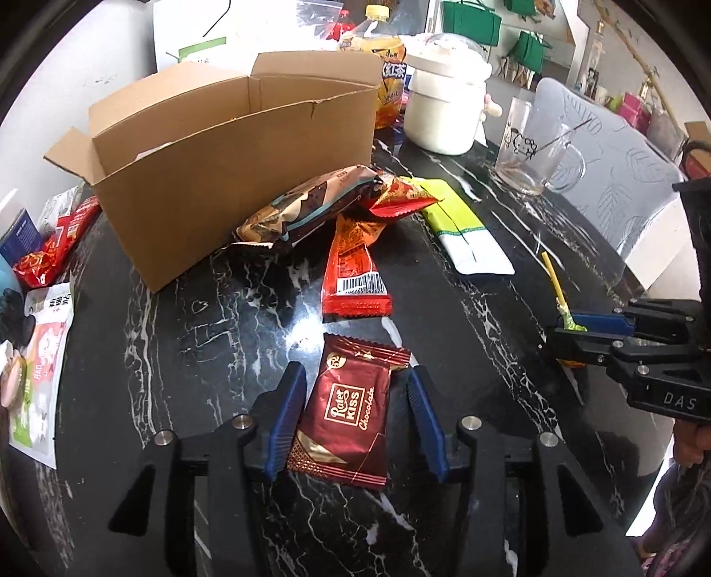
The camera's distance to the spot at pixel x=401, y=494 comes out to 97 millimetres.
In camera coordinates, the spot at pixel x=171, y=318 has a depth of 139 millimetres.
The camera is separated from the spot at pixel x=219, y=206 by 150 millimetres.
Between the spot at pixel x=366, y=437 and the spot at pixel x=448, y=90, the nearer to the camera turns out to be the spot at pixel x=366, y=437.
